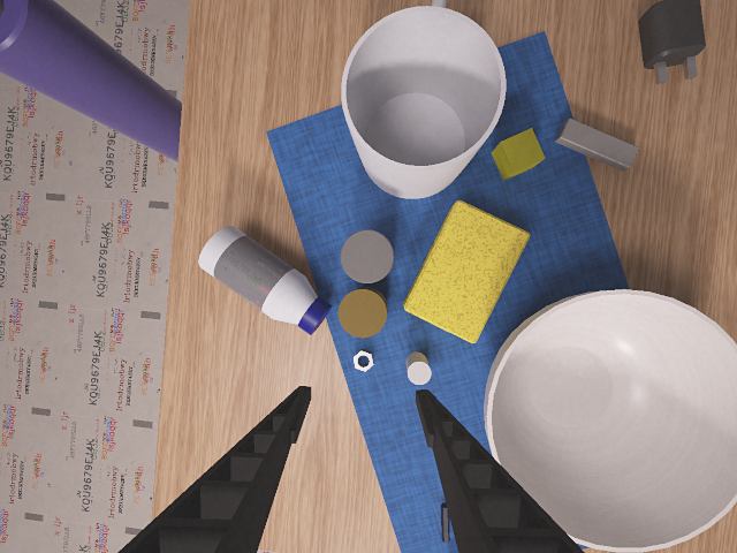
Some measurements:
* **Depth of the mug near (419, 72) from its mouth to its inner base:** 4 inches
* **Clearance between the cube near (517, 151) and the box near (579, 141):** 1 inch
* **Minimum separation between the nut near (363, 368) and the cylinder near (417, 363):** 1 inch
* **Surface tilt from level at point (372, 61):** 89 degrees
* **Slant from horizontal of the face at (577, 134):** 0 degrees
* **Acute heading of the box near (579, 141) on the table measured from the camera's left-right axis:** 25 degrees
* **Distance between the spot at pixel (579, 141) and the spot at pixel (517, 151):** 2 inches
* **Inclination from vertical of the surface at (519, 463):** 30 degrees
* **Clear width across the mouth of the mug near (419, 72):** 4 inches
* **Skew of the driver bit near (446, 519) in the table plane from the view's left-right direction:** 88 degrees
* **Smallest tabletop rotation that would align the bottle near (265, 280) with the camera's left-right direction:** 35 degrees
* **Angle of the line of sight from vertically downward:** 4 degrees
